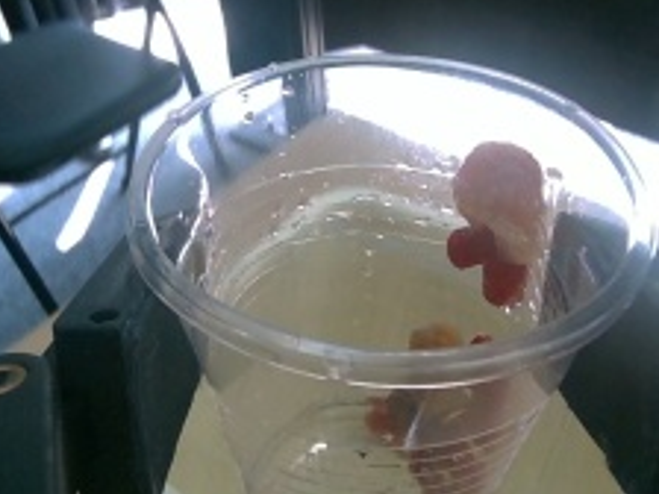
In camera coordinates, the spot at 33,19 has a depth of 2034mm.
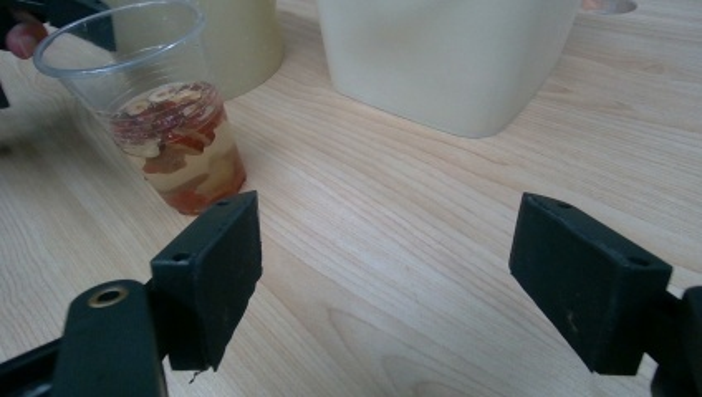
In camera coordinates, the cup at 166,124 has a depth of 161mm.
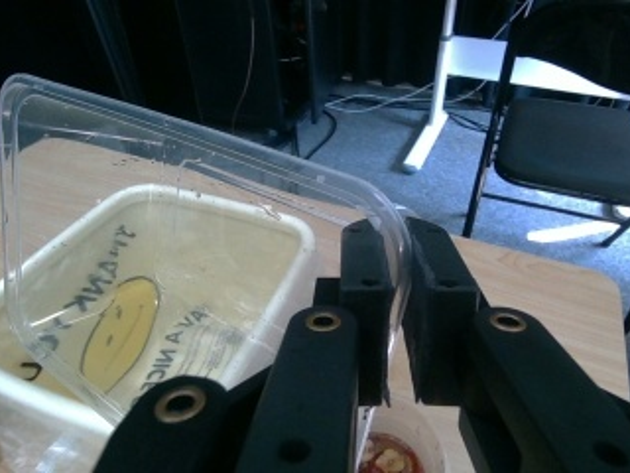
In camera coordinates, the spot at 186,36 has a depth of 1482mm.
